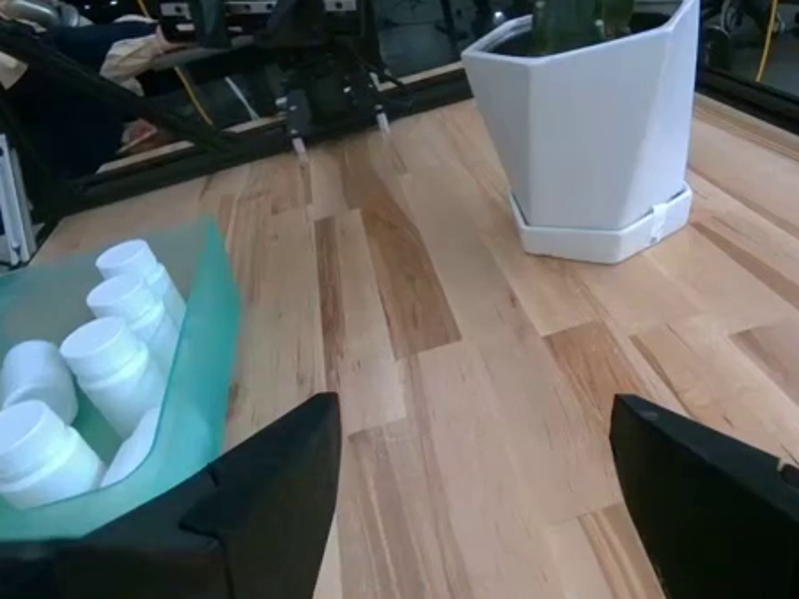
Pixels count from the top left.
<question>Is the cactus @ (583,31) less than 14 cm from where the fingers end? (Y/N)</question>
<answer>N</answer>
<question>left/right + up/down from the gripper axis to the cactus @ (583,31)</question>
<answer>7.9 cm right, 9.5 cm up</answer>
